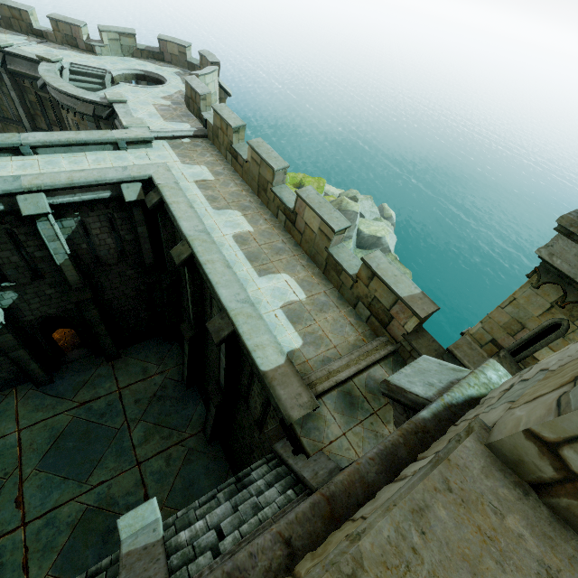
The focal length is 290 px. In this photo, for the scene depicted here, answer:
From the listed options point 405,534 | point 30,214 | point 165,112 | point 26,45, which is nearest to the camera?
point 405,534

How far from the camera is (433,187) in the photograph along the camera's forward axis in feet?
258

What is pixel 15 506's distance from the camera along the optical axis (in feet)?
39.2

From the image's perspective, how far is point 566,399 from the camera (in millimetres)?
985

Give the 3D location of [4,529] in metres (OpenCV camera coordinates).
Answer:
(-11.26, 9.54, 11.46)

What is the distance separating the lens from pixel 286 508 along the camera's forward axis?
18.6 ft

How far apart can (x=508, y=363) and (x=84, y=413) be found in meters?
17.9

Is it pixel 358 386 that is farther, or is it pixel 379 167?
pixel 379 167

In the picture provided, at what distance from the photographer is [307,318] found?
8.74m

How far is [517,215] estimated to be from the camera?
2886 inches

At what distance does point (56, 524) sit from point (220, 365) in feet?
33.4

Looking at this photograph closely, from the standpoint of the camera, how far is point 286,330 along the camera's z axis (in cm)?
832

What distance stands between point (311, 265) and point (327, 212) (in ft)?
6.43

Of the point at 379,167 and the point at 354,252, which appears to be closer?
the point at 354,252

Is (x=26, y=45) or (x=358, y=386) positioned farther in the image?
(x=26, y=45)

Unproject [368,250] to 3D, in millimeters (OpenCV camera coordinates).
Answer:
(7652, -3717, 27984)

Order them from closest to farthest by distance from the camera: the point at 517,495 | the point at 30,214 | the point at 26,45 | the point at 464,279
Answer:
the point at 517,495 < the point at 30,214 < the point at 26,45 < the point at 464,279

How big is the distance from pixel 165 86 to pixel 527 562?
23.8 meters

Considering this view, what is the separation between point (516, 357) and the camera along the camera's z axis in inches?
265

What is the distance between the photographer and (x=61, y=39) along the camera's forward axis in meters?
19.4

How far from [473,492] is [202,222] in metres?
9.93

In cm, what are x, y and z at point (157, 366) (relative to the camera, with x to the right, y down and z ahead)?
(-764, 449, 1681)

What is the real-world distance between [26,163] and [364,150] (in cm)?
7859
